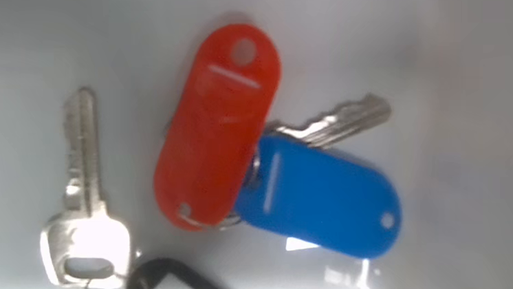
Q: Should a rope on the silver key @ 83,234 be pulled rightwards to centre it in the frame?
A: yes
Q: Which side of the blue-tagged key @ 317,197, right or left from the camera's view, can a gripper come in from sideways with no risk of bumping the silver key @ 83,234?
A: right
Q: To grab the red tag @ 216,129 from the side while staying clear of the blue-tagged key @ 317,197, approach from its left or right side, camera's view?
A: left
Q: If a waterline drawn on the image rose steadily from its bottom edge, which of the red tag @ 216,129 or the blue-tagged key @ 317,197 would it reach first?
A: the blue-tagged key
